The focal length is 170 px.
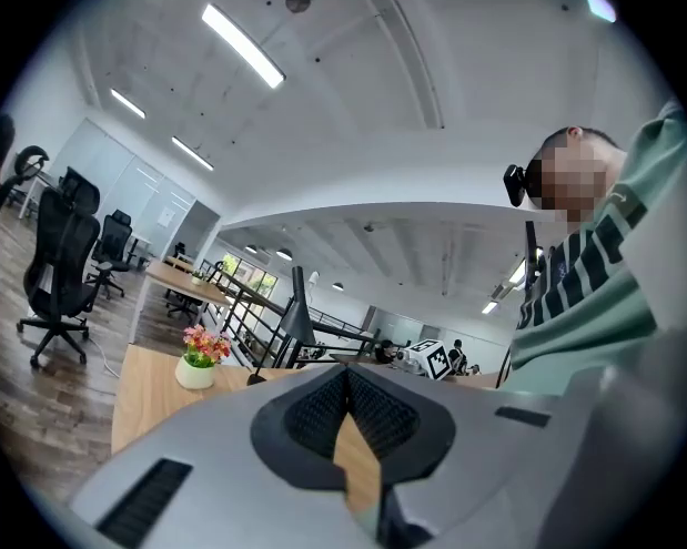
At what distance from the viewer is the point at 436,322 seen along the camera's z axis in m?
5.479

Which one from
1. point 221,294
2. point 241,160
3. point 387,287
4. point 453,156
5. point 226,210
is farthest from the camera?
point 387,287

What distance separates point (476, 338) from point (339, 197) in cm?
635.7

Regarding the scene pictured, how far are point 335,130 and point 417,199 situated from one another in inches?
79.56

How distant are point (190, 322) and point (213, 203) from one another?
3469mm

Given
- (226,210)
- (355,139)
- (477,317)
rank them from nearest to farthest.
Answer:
(355,139), (226,210), (477,317)

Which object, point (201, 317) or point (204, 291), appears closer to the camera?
point (204, 291)

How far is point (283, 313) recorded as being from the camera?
4.964 feet

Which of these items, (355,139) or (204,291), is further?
(355,139)

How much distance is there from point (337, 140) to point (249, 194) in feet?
10.437

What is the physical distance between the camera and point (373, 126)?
188.5 cm

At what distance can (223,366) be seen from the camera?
57.1 centimetres

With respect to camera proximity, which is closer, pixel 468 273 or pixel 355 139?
pixel 355 139

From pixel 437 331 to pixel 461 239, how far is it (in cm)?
405.8

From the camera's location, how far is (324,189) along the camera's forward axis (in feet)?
6.615

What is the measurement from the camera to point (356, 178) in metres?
1.790

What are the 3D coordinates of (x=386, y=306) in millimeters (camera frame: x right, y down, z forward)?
(1710, 1272, 6424)

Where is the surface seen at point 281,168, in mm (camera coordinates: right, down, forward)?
(-1429, -2469, 3378)

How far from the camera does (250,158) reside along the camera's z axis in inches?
130.99

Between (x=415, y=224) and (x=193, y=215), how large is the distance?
5989 mm

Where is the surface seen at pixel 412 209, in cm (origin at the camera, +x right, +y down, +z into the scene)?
(55.8, -53.5, 126.0)

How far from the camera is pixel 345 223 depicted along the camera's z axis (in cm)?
457.9

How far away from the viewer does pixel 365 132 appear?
2.011 m
